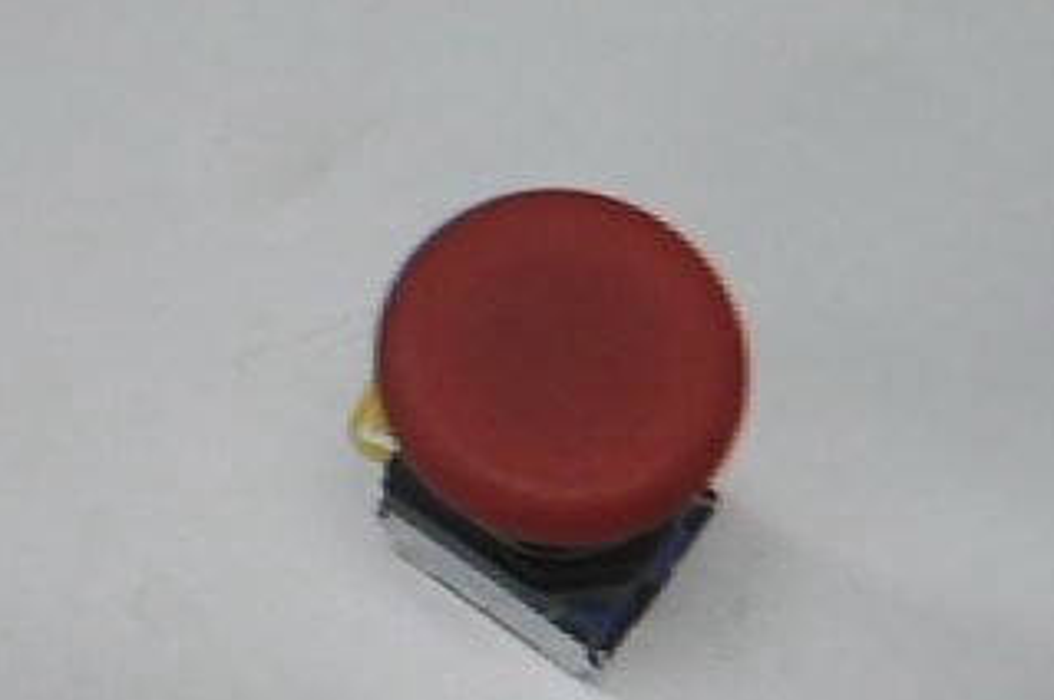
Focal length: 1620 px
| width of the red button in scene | 37 millimetres |
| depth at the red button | 165 millimetres |
